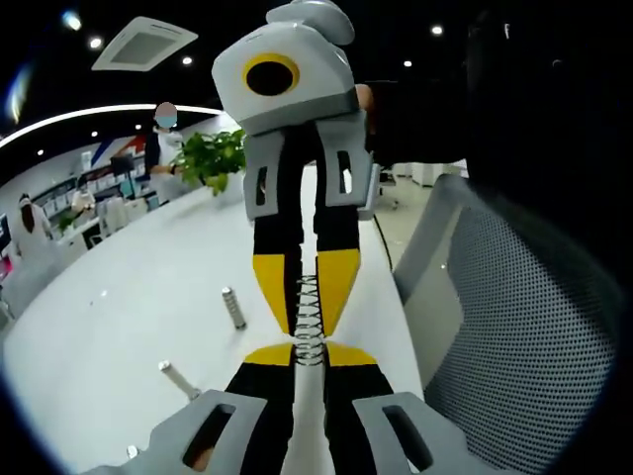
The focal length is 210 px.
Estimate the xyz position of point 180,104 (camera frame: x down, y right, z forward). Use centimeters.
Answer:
(-340.9, -321.6, 343.4)

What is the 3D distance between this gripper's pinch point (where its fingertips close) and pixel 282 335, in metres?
0.12

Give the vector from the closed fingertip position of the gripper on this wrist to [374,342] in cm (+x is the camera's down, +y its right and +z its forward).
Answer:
(4.3, 6.0, 7.9)

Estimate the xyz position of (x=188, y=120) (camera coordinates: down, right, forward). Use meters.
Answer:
(-3.537, -3.536, 4.361)

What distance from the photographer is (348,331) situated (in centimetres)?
21.4

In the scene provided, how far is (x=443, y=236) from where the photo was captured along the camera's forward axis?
225 mm

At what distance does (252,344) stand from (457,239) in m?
0.26

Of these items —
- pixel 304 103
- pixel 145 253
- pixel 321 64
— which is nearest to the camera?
pixel 321 64

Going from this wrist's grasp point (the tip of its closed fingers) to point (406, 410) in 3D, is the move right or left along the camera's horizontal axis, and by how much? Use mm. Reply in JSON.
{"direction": "right", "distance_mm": 25}

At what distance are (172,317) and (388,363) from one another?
285 mm

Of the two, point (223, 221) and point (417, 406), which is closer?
point (417, 406)

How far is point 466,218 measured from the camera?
188 mm

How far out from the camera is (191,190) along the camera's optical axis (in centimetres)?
144.6

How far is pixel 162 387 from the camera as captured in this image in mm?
139

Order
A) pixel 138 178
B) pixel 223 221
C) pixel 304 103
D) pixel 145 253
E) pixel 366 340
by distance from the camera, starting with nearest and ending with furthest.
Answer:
pixel 304 103 → pixel 366 340 → pixel 145 253 → pixel 223 221 → pixel 138 178

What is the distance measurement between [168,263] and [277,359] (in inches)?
17.25

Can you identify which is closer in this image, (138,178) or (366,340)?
(366,340)

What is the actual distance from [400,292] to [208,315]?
0.28m

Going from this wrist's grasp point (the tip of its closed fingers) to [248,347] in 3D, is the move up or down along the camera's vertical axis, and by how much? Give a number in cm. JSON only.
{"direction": "down", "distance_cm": 5.3}

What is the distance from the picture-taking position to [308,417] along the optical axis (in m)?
0.13

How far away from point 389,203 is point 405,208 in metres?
0.33

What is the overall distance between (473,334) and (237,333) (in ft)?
0.83

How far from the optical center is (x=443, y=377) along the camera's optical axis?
14.9 centimetres

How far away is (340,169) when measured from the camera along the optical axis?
108 mm

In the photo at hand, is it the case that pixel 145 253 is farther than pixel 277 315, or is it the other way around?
pixel 145 253

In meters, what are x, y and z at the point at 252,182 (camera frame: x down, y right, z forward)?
(-0.040, -0.039, 0.125)

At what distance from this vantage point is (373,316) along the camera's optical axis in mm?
229
